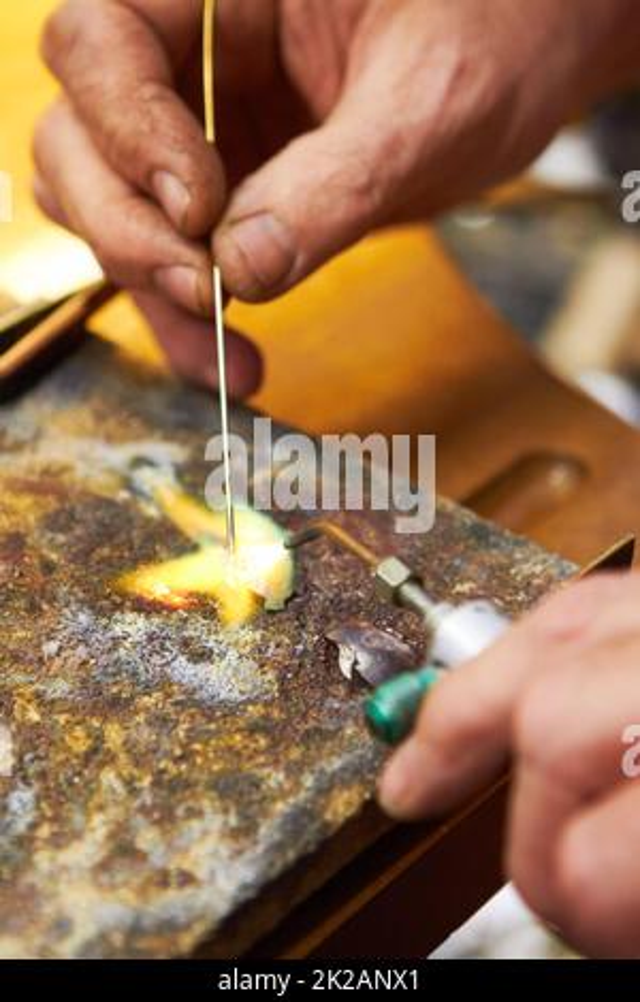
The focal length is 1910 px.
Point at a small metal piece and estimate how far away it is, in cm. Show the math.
Position in the image: (370, 653)
Endpoints: (327, 638), (410, 668)
Apparent span = sqrt((410 - 327)^2 + (668 - 638)^2) = 88 px
Physical span: about 2.3 cm
Depth = focal length * physical span / apparent span = 1910 * 2.3 / 88 = 49.9 cm
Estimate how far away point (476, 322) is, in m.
0.713
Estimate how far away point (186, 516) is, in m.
0.554
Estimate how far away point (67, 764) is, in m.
0.481
